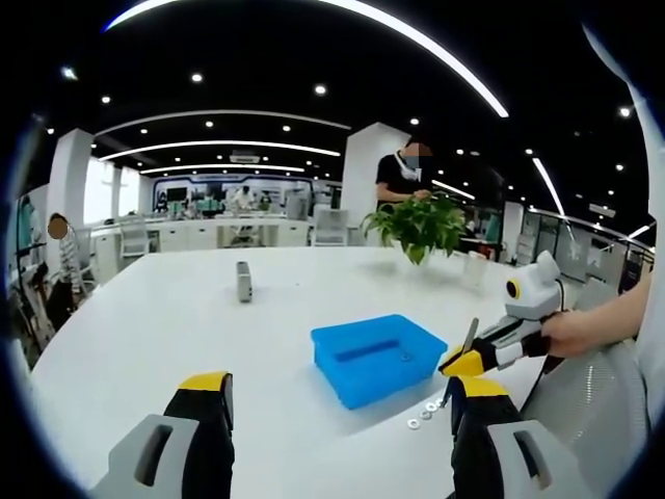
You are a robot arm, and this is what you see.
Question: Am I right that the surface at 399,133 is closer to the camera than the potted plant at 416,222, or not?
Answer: no

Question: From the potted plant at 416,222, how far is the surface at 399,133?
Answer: ~2.97 m

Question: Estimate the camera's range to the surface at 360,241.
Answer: ~3.06 m

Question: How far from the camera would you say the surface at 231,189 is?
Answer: ~4.44 m

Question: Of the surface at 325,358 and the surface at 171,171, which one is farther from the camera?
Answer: the surface at 171,171

